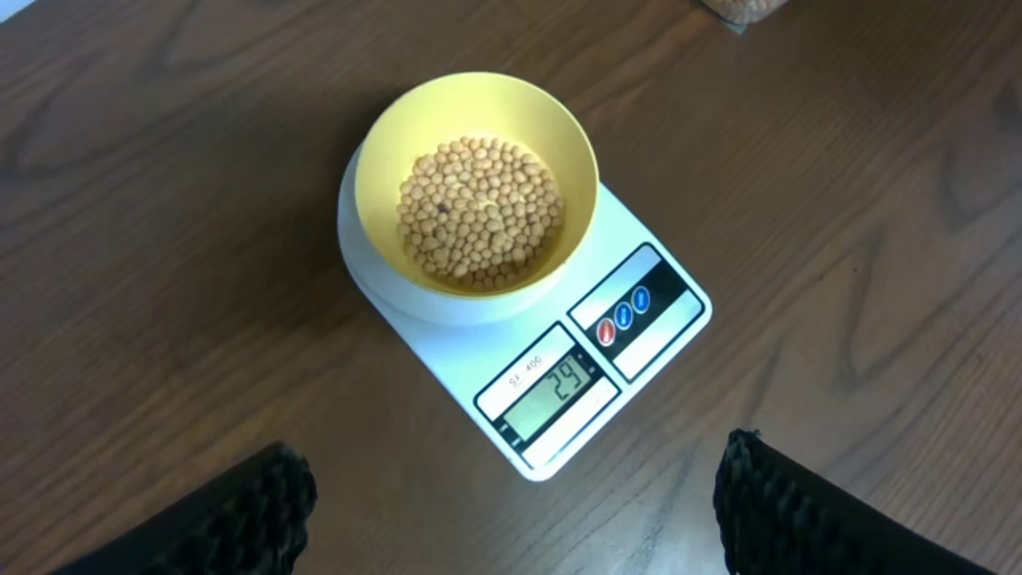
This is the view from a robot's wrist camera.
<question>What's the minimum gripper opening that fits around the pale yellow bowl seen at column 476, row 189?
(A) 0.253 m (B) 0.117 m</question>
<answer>B</answer>
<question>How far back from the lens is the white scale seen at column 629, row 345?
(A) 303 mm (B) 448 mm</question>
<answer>A</answer>
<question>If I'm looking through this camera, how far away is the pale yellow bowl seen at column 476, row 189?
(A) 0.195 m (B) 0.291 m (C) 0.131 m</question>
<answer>B</answer>
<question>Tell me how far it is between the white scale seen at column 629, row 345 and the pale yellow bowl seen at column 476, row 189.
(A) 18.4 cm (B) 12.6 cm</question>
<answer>B</answer>
